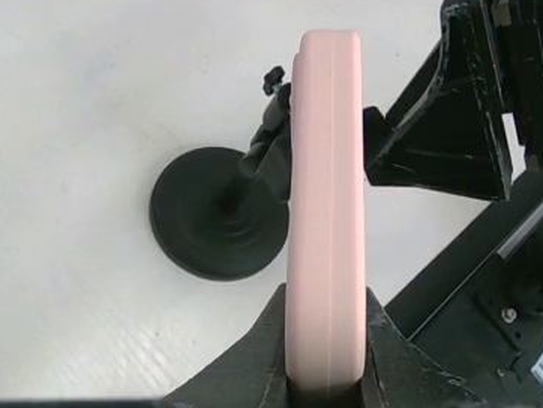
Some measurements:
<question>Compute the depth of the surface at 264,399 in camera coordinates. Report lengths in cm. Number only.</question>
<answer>7.8</answer>
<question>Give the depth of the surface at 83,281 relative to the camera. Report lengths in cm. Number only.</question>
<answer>43.3</answer>
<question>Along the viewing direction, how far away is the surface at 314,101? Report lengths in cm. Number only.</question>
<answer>10.4</answer>
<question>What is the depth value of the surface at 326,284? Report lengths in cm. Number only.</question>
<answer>9.2</answer>
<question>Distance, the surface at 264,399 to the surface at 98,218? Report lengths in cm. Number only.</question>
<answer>39.7</answer>
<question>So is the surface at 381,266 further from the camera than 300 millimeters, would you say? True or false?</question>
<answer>true</answer>
